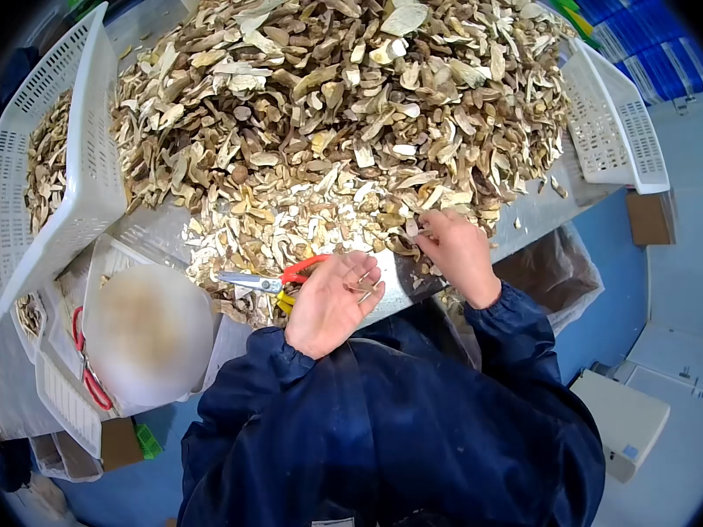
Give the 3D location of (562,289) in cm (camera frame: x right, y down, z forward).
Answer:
(67.7, 7.1, 67.2)

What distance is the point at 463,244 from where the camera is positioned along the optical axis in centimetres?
29.9

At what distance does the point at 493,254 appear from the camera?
443 millimetres

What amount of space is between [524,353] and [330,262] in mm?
293

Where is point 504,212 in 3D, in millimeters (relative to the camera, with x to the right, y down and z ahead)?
(286, -100, 446)

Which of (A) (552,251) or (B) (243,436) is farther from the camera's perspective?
(A) (552,251)

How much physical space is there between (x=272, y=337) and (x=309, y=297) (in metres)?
0.061

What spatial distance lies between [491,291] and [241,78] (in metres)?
0.392

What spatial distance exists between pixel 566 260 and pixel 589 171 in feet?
0.954

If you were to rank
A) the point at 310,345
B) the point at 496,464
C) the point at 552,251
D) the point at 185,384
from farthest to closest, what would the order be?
1. the point at 552,251
2. the point at 185,384
3. the point at 310,345
4. the point at 496,464

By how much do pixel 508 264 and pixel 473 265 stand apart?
0.794m

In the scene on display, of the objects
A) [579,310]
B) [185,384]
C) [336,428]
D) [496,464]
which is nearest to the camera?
[496,464]

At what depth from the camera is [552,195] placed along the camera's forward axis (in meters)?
0.471

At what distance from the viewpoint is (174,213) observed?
1.173 feet

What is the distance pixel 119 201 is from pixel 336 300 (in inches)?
16.15

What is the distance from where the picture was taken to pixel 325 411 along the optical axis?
8.39 inches

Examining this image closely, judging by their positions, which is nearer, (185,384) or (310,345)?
(310,345)

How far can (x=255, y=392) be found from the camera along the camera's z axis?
0.942 ft

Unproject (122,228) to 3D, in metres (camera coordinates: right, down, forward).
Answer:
(-0.398, -0.068, 0.342)

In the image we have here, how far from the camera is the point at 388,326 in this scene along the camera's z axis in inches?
17.27

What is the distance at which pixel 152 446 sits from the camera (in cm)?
99.1

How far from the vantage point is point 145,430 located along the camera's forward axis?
102.8 cm
